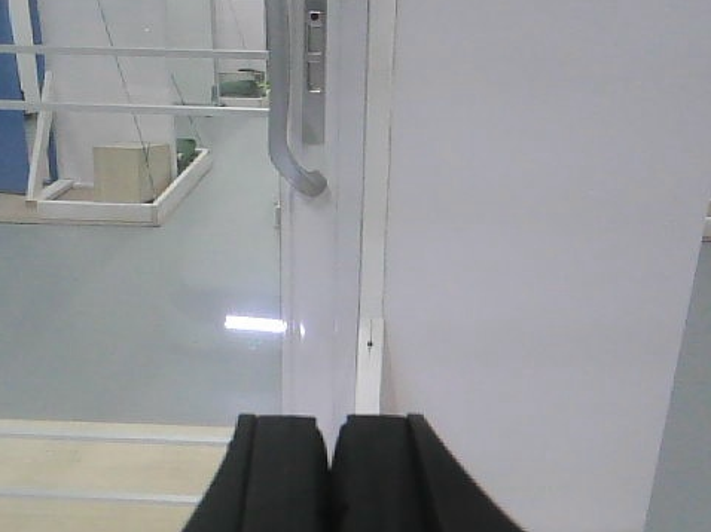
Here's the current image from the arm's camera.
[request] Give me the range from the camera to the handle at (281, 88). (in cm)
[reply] 87.0 cm
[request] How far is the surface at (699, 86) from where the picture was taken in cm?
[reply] 89.6 cm
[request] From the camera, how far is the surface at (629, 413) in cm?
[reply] 104.1 cm
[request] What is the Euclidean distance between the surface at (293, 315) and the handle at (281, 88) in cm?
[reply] 31.1 cm
